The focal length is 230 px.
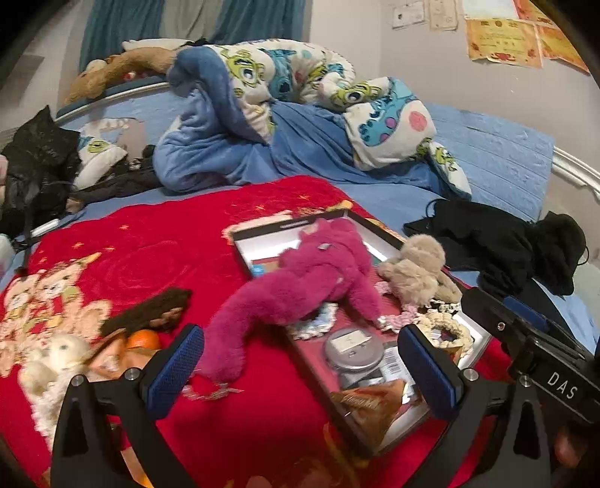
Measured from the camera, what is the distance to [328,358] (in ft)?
0.61

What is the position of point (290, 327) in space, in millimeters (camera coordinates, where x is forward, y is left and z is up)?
(214, 10, -67)

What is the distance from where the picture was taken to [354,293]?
217 mm

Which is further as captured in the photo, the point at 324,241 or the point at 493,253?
the point at 493,253

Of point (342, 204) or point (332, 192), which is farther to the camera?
point (332, 192)

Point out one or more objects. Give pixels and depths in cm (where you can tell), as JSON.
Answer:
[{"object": "red blanket", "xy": [157, 240], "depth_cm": 37.6}, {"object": "magenta plush toy", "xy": [310, 286], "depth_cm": 19.0}, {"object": "beige fluffy toy", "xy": [416, 270], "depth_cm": 22.3}, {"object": "rumpled cartoon quilt", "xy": [300, 101]}, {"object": "cream scrunchie", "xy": [446, 326], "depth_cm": 19.6}, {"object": "round silver tin", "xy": [352, 347], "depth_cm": 19.4}]

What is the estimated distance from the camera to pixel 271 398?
0.543 feet

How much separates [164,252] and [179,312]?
16.3 cm

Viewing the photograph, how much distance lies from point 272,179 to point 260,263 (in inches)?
17.10

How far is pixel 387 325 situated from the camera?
0.692 ft

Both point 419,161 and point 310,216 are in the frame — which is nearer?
point 310,216

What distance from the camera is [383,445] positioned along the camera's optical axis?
11.5cm

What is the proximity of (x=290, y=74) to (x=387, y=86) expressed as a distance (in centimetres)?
40.3

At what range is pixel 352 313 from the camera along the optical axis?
0.789ft

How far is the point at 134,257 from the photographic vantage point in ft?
1.07

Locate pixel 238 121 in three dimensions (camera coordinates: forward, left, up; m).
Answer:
(0.610, 0.193, 0.425)

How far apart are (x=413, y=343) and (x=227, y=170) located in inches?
28.16

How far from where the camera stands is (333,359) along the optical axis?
0.18m
